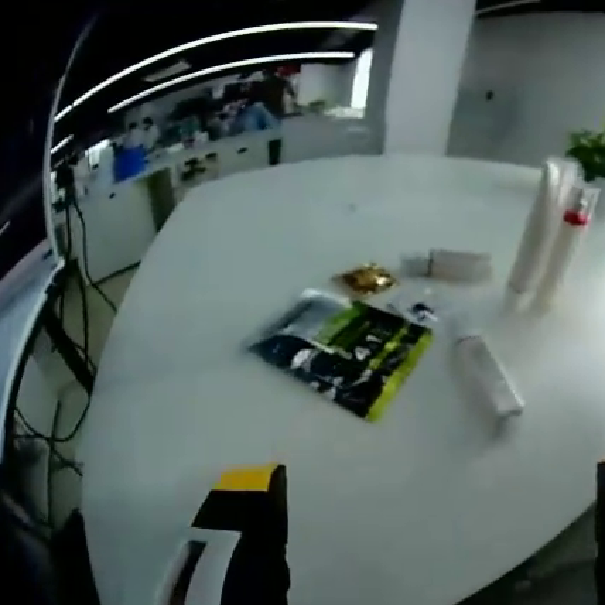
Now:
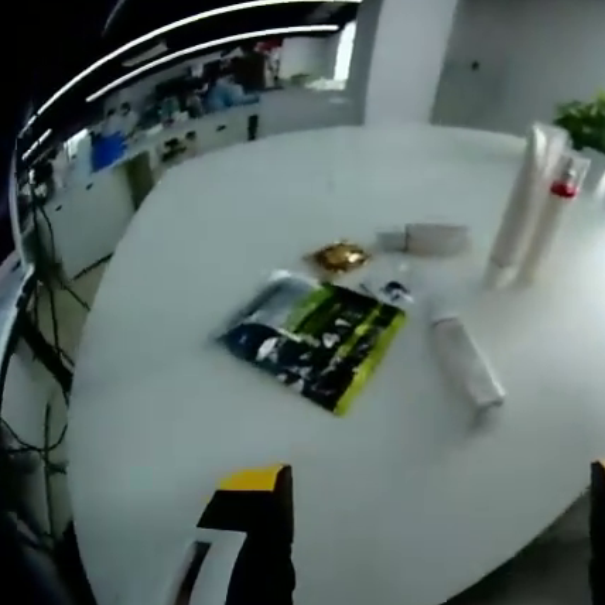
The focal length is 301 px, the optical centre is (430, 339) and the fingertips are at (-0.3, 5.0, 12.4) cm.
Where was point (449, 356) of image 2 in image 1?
[473, 369]
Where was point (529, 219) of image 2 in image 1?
[544, 247]
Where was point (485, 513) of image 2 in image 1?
[504, 516]
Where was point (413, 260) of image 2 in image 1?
[437, 285]
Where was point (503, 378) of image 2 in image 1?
[522, 390]
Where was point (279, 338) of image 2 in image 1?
[312, 350]
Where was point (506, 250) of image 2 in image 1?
[523, 276]
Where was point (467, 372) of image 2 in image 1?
[488, 384]
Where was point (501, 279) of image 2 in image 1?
[519, 303]
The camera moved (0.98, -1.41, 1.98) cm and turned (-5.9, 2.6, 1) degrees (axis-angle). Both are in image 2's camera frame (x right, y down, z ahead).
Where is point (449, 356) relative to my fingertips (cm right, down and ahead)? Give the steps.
In image 1: (473, 369)
Lens distortion: small
Corrected for the turn = (473, 369) rotated by (5.9, -2.6, -1) degrees = (459, 337)
Shift in y = 337 - 356 = -19 px
Pixels from centre = 337 - 339 = -2 px
Depth = (focal length * move down - pixels from centre * move ahead) / shift = (301 * (-1.41) - (-2) * 1.98) / (-19) = (-424.41 - (-3.96)) / (-19) = -420.45 / (-19) = 22.1 cm
Right of the camera = (x - centre x) * depth / focal length = (449 - 430) * 22.1 / 301 = 1.4 cm
Down from the camera = (y - centre y) * depth / focal length = (356 - 339) * 22.1 / 301 = 1.2 cm
From the fingertips = (right, down, depth) - fingertips = (1.4, 1.2, 22.1) - (-0.3, 5.0, 12.4) = (1.7, -3.8, 9.7) cm
Would closing now pinch that exact spot? no
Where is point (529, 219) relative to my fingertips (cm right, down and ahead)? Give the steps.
In image 1: (544, 247)
Lens distortion: too large to triangulate
Depth by eye: about 26.8 cm
Right of the camera: about 9.7 cm
Down from the camera: about -11.7 cm
From the fingertips = (right, down, depth) - fingertips = (9.7, -11.7, 26.8) - (-0.3, 5.0, 12.4) = (10.0, -16.7, 14.4) cm
Would closing now pinch that exact spot? no
